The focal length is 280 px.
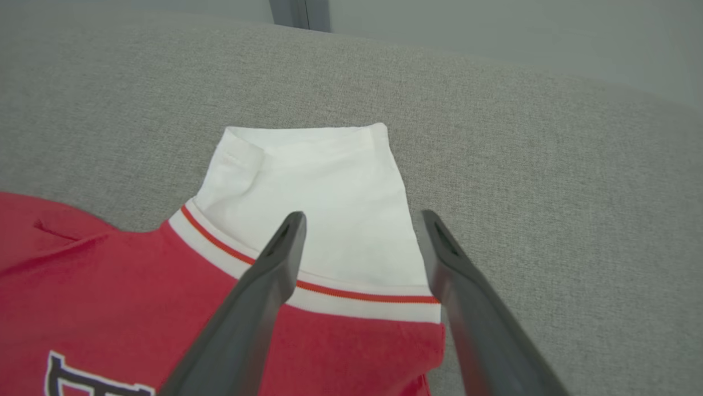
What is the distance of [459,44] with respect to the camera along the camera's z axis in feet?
1.665

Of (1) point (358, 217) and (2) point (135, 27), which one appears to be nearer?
(1) point (358, 217)

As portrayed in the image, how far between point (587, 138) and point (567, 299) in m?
0.133

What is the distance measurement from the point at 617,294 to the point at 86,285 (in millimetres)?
322

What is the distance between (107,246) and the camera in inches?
6.34

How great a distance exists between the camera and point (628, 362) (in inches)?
6.30

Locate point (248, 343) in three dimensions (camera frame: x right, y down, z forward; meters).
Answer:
(-0.023, 0.032, 0.062)

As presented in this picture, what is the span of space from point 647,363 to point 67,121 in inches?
16.71

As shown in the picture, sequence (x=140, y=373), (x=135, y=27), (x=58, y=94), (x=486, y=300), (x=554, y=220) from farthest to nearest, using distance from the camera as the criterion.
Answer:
(x=135, y=27)
(x=58, y=94)
(x=554, y=220)
(x=140, y=373)
(x=486, y=300)

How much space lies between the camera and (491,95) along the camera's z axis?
0.233 m

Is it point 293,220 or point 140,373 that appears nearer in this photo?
point 293,220

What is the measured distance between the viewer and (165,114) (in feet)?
0.678

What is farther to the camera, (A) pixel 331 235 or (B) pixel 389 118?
(B) pixel 389 118

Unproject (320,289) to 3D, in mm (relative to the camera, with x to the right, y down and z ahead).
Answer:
(-17, 52, 160)

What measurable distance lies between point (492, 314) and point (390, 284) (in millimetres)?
99

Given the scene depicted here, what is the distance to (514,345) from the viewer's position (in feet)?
0.196

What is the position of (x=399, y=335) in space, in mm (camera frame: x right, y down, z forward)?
(25, 73, 150)

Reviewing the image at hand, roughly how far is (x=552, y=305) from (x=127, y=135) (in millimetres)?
306

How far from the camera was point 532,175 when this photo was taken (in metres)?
0.202

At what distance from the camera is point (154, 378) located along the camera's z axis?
0.464 ft

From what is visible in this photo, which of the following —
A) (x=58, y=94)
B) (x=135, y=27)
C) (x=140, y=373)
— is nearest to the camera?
(x=140, y=373)

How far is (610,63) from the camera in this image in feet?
1.580

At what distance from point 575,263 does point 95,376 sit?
11.27 inches
